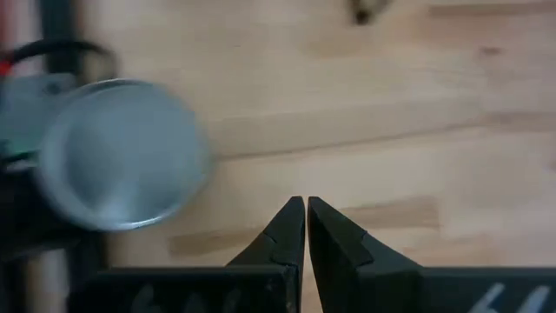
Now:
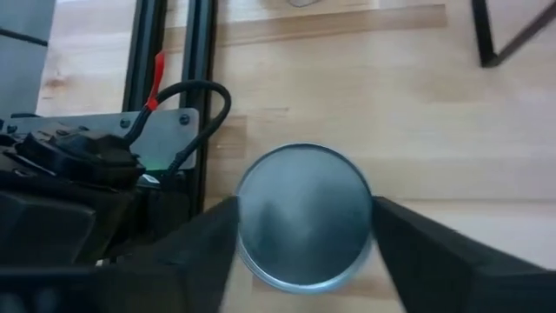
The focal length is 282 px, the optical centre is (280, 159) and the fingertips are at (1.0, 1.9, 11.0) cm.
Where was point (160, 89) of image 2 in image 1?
[10, 53]
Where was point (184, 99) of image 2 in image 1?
[48, 63]
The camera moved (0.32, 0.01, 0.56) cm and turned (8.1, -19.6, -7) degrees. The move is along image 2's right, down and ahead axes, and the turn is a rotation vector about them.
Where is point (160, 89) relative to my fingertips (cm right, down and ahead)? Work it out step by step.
In image 1: (10, 53)
Lens distortion: small
Corrected for the turn = (10, 53) rotated by (-8.1, 19.6, 7) degrees = (168, 94)
Disparity in x = 168 - 160 = 8 px, too small to triangulate
Estimated depth ≈ 24.3 cm
Right of the camera = (x - centre x) × depth / focal length = (160 - 280) × 24.3 / 282 = -10.3 cm
Down from the camera = (y - centre y) × depth / focal length = (89 - 159) × 24.3 / 282 = -6.0 cm
From the fingertips = (right, down, depth) - fingertips = (-10.3, -6.0, 24.3) - (1.0, 1.9, 11.0) = (-11.3, -7.9, 13.3) cm
Between the fingers? no
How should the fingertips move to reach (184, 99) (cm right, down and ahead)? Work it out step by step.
In image 1: (48, 63)
Lens distortion: small
Corrected for the turn = (48, 63) rotated by (-8.1, 19.6, 7) degrees = (191, 102)
Disparity in x = 191 - 184 = 7 px, too small to triangulate
Estimated depth ≈ 23.3 cm
Right of the camera = (x - centre x) × depth / focal length = (184 - 280) × 23.3 / 282 = -7.9 cm
Down from the camera = (y - centre y) × depth / focal length = (99 - 159) × 23.3 / 282 = -5.0 cm
From the fingertips = (right, down, depth) - fingertips = (-7.9, -5.0, 23.3) - (1.0, 1.9, 11.0) = (-8.9, -6.9, 12.3) cm
Between the fingers? no
